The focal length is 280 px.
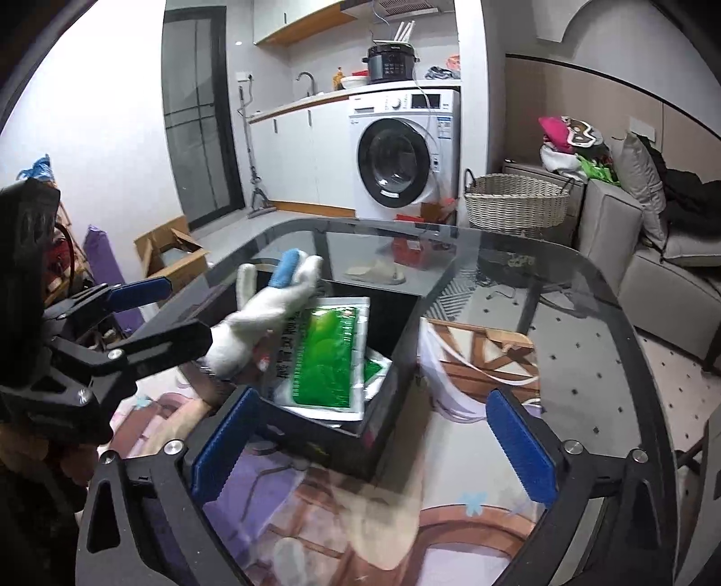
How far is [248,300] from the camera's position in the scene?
0.578 ft

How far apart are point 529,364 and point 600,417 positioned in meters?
0.093

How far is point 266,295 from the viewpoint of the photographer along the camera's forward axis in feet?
0.565

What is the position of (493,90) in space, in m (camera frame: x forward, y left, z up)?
(0.900, -0.567, 1.048)

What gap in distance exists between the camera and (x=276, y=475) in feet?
0.544

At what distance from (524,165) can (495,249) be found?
1063 mm

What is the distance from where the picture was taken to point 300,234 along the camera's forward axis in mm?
592

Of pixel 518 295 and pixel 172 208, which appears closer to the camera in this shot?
pixel 518 295

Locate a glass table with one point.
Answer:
(586, 325)

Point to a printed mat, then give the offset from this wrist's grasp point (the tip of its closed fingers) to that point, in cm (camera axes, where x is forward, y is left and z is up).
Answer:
[361,519], offset (1.2, 0.9, -9.6)

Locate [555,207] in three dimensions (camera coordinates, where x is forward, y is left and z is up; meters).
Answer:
(0.870, -0.722, 0.416)

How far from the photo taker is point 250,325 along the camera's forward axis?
0.155 metres

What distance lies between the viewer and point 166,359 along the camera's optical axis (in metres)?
0.093

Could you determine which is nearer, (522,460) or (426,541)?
(522,460)

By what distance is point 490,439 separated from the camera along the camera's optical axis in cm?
17.9

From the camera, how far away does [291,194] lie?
1991 mm

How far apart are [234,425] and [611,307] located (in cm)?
45.2

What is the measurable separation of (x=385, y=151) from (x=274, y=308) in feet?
4.675
